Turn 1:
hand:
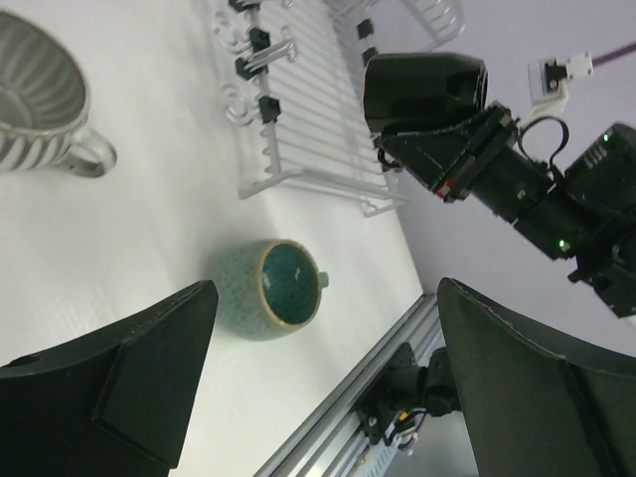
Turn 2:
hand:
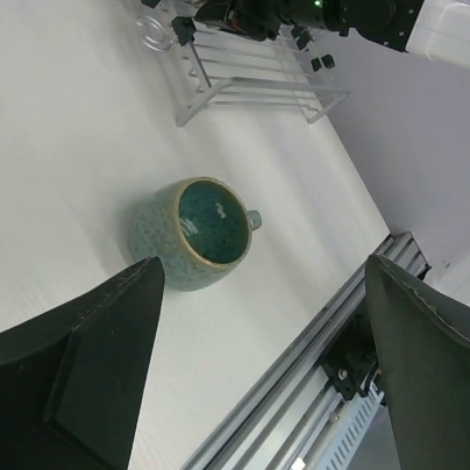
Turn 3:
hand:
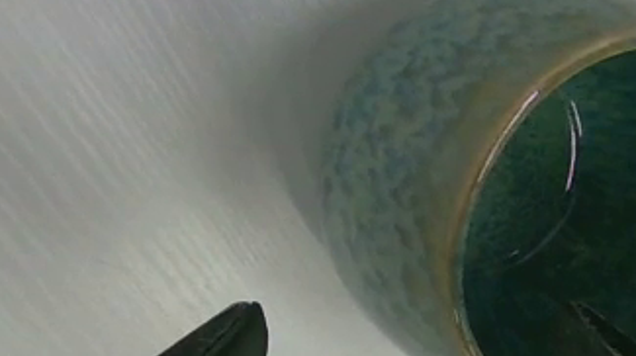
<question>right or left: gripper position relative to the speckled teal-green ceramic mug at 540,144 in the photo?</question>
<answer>Left.</answer>
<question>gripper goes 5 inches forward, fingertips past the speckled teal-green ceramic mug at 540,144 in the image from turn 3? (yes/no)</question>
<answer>Yes.</answer>
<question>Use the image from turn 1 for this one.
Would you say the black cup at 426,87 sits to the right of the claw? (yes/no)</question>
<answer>Yes.</answer>
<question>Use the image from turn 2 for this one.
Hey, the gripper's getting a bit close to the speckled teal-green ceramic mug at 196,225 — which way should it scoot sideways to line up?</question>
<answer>Left.</answer>
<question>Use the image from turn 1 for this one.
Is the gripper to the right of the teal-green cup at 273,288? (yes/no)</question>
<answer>Yes.</answer>
